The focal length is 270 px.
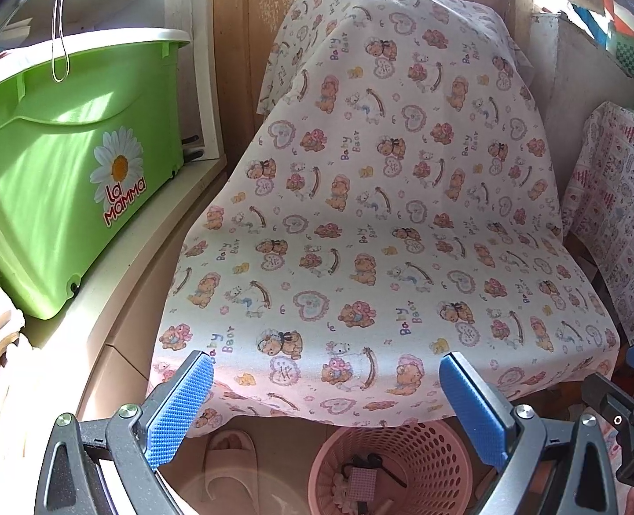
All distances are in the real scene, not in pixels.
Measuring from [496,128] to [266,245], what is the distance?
354mm

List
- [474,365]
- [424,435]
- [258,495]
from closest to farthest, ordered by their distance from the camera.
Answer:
[474,365], [424,435], [258,495]

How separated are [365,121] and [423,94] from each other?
84 mm

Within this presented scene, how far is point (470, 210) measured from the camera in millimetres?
362

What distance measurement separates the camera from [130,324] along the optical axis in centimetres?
26.2

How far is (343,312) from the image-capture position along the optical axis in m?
0.242

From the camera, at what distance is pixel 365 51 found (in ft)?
0.832

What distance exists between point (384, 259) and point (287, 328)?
13.8 cm

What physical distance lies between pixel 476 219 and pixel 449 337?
0.235m

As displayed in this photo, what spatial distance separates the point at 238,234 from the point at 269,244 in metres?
0.050

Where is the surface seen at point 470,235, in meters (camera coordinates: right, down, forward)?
(0.216, -0.033, 0.338)

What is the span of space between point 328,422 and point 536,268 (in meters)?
0.340

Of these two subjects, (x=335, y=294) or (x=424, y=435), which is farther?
(x=424, y=435)

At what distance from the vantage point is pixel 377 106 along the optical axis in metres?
0.290

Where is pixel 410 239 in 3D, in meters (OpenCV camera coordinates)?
(0.118, -0.024, 0.328)

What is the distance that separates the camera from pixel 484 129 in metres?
0.291

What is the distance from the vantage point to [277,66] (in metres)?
0.411

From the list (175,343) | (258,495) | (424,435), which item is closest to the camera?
(175,343)

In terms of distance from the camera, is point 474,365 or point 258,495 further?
point 258,495

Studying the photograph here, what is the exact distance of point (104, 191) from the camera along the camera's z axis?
9.96 inches

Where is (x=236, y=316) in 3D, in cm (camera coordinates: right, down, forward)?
(-7.5, 5.4, 23.7)

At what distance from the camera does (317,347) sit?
214mm
